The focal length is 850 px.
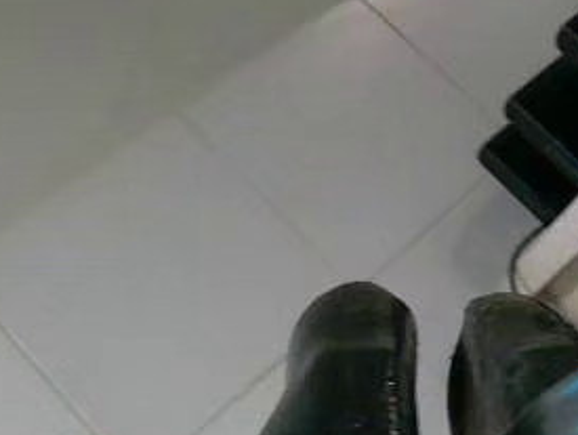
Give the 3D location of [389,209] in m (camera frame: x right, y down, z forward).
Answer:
(0.111, -0.009, 0.910)

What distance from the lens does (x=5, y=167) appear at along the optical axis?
910 mm

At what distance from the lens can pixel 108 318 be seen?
861mm

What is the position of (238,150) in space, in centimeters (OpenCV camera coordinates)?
(-5.2, -7.2, 92.8)

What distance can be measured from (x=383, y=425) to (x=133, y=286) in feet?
2.70

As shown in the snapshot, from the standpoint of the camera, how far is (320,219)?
35.50 inches

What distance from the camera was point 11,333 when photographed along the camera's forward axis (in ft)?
2.80

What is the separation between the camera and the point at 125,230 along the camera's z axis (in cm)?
89.2

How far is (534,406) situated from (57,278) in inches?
33.34

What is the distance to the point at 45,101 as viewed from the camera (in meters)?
0.94

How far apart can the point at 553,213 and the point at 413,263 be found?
0.16 metres

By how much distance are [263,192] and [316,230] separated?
70 millimetres

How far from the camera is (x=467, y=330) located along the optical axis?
0.313 feet

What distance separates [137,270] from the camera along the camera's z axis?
878 millimetres

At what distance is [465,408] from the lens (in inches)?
3.42

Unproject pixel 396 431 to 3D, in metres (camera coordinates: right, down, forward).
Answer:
(0.009, 0.017, 0.066)

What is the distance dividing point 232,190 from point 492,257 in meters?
0.29
